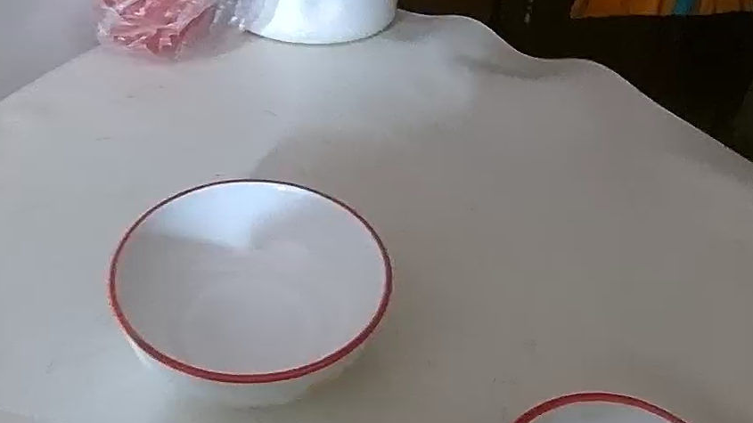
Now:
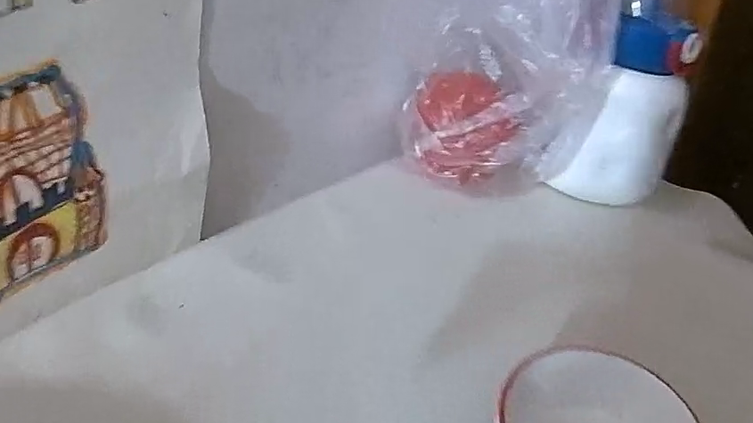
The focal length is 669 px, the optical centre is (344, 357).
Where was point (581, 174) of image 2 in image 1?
[291, 15]
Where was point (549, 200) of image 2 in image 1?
[265, 52]
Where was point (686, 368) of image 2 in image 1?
[408, 191]
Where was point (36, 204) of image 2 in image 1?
out of view
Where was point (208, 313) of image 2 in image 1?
out of view
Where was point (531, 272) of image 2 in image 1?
[225, 124]
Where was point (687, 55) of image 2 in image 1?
out of view
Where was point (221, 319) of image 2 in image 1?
out of view
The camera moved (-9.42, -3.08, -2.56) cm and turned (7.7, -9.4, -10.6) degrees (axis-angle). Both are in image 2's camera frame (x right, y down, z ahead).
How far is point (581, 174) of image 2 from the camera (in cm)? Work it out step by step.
Match in image 1: (291, 15)
Lens distortion: too large to triangulate
Estimated depth ≈ 42.0 cm
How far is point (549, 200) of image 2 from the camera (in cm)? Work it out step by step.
Match in image 1: (265, 52)
Lens distortion: too large to triangulate
Estimated depth ≈ 43.1 cm
